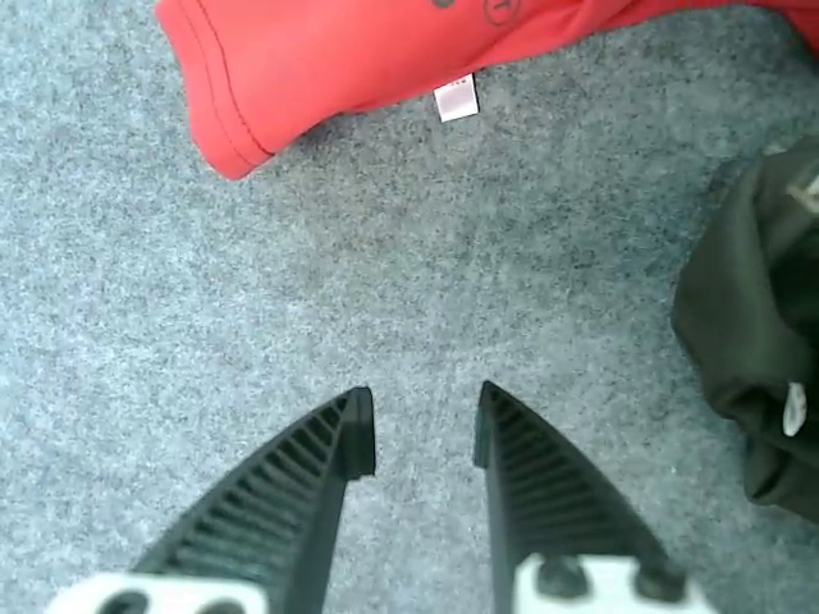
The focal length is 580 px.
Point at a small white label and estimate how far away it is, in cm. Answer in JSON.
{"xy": [456, 99], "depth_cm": 21.2}
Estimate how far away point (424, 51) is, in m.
0.17
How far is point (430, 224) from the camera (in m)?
0.22
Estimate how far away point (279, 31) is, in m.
0.17
